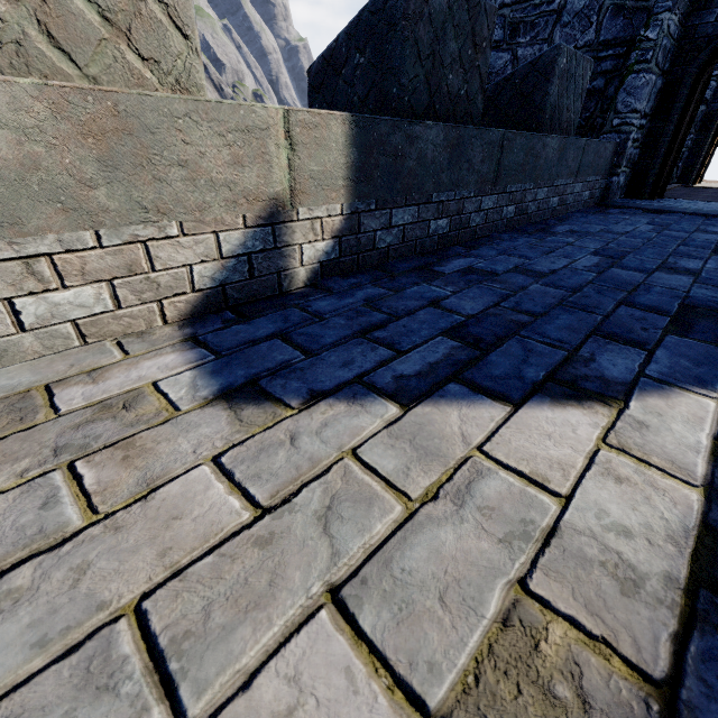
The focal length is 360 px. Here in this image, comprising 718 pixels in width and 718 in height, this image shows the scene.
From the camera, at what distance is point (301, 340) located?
1.84 metres

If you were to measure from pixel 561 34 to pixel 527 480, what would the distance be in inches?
364

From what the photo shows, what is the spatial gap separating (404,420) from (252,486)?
0.57 m

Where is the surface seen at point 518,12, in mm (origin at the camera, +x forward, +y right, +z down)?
(7090, 3157, -6835)

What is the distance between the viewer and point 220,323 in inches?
79.4

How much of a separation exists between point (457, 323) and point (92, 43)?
2.17m

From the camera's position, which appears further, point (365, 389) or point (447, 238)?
point (447, 238)

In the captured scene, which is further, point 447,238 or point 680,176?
point 680,176

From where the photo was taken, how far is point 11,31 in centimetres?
141

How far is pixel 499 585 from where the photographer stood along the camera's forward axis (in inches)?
31.7

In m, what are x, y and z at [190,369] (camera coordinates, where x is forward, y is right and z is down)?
(1.57, -0.74, 0.05)

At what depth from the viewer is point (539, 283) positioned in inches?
108

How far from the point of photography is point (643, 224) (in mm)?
5109

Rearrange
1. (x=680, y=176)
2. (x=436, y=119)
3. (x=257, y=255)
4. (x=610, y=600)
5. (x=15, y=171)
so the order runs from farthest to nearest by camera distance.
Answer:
1. (x=680, y=176)
2. (x=436, y=119)
3. (x=257, y=255)
4. (x=15, y=171)
5. (x=610, y=600)

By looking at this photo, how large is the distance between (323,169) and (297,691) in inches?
97.4

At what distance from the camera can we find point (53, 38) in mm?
1488

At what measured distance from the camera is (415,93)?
300 centimetres

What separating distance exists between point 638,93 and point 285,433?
8590mm

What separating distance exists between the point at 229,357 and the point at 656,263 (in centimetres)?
379

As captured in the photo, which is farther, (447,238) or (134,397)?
(447,238)

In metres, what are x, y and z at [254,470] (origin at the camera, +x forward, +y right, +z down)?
(1.09, -0.32, 0.34)

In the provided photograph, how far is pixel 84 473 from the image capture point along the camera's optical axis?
1.08 metres

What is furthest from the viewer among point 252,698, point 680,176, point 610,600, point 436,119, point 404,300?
point 680,176
